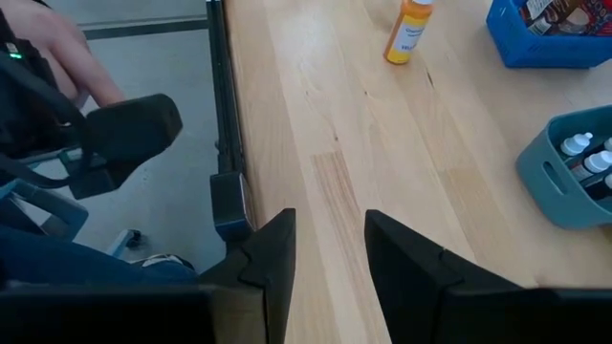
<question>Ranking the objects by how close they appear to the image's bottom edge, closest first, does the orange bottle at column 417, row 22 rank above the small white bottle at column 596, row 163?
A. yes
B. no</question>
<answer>B.</answer>
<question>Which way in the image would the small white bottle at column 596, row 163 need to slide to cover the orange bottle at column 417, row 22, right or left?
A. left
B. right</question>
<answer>A.</answer>
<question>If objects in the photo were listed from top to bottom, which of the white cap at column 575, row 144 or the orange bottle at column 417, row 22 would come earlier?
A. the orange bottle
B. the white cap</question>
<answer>A.</answer>
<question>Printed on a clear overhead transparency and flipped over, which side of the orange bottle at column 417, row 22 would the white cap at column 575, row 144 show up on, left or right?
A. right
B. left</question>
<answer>B.</answer>
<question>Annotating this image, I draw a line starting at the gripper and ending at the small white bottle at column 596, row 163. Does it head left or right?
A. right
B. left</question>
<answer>A.</answer>
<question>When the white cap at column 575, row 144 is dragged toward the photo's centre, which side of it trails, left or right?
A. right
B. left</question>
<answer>A.</answer>
